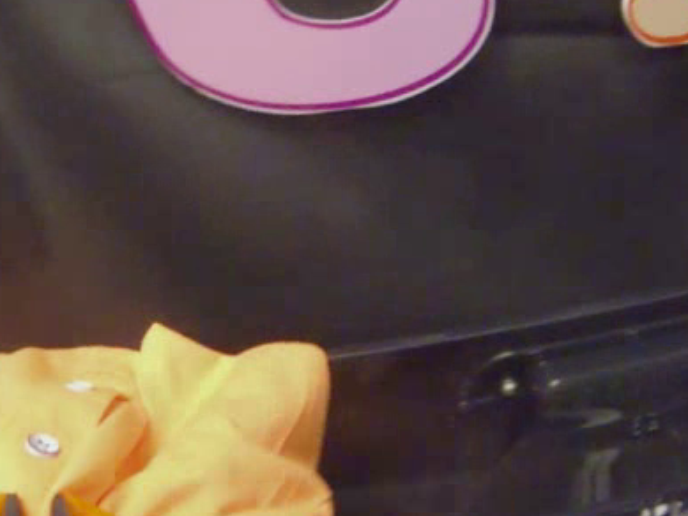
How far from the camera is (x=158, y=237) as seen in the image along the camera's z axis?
0.42 meters

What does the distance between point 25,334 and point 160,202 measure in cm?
20.5

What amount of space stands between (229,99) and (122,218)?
0.439 feet

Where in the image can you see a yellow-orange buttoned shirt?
(137, 456)

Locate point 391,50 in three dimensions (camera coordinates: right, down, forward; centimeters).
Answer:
(4.5, -15.2, 36.9)

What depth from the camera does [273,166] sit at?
15.80 inches

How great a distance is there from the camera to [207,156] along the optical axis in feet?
1.29

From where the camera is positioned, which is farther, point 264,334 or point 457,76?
point 264,334

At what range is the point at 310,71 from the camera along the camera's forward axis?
0.37 m

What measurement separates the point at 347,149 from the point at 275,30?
0.10 meters

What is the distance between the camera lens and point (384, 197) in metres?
0.42

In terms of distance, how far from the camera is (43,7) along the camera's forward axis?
1.074 feet

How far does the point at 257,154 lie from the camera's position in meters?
0.40

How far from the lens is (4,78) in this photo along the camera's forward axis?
0.35 m

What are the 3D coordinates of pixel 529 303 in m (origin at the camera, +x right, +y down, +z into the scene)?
(0.161, 0.039, 0.466)

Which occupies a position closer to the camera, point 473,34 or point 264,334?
point 473,34

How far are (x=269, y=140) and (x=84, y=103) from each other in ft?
0.44
